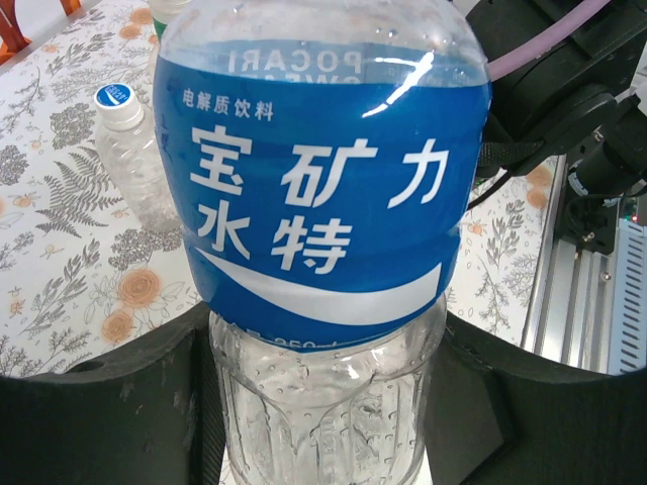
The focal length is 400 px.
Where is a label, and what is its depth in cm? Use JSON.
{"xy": [319, 194], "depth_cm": 5.9}
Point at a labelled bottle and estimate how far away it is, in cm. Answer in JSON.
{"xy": [126, 147], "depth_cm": 31.9}
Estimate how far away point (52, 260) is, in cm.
39.9
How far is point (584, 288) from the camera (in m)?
0.45
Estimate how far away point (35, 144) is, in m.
0.46
